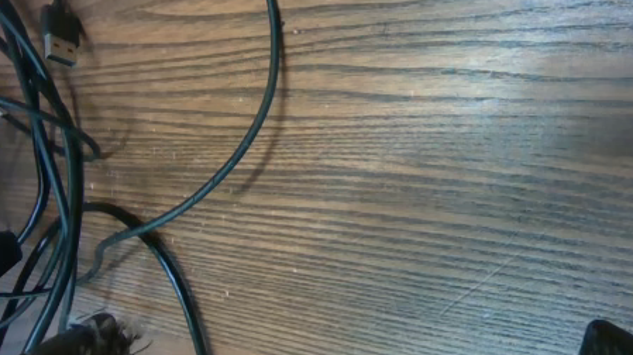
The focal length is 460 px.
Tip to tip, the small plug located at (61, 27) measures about 27 millimetres.
